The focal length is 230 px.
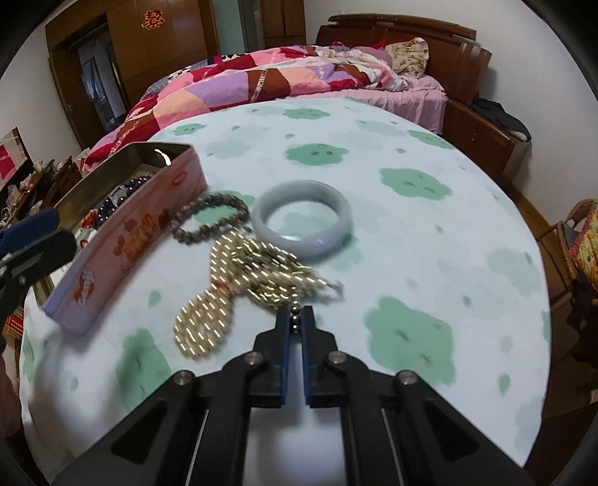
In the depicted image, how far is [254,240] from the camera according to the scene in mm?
148

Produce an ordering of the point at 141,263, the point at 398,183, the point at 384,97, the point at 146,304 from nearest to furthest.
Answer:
the point at 146,304, the point at 141,263, the point at 398,183, the point at 384,97

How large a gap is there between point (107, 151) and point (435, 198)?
3.381 ft

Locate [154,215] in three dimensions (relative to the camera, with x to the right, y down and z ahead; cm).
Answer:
(-11.5, -3.3, 16.5)

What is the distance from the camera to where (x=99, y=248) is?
123mm

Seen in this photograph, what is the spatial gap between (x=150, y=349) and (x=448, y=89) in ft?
5.902

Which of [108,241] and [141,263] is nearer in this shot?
[108,241]

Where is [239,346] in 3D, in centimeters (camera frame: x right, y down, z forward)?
(-3.0, 5.2, 12.0)

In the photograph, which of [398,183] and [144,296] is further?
[398,183]

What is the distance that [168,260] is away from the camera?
0.528ft

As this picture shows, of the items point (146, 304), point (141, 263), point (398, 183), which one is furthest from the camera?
point (398, 183)

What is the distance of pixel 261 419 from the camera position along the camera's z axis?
0.093m

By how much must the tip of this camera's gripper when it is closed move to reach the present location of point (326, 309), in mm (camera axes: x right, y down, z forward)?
(19, -5, 1)

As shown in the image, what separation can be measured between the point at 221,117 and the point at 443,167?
336 millimetres

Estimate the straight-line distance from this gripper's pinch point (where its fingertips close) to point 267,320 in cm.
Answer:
1.5

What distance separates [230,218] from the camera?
0.172 meters

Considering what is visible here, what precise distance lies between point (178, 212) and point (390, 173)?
20.0 centimetres

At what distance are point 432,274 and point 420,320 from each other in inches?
1.38

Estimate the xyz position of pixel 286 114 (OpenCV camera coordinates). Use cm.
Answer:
(-0.7, -21.1, 29.6)

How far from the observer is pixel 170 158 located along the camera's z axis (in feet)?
0.694

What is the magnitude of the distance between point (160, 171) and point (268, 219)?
10.1 centimetres

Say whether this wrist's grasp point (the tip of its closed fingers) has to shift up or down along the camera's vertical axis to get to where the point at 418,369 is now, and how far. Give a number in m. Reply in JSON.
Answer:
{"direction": "down", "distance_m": 0.025}

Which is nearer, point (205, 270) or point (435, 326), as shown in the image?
point (435, 326)

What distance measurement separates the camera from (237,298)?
13.8cm

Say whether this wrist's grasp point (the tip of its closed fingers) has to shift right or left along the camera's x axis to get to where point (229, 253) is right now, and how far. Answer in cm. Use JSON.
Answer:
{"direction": "left", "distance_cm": 4.2}

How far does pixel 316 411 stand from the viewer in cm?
9.5

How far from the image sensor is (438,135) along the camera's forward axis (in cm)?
112.0
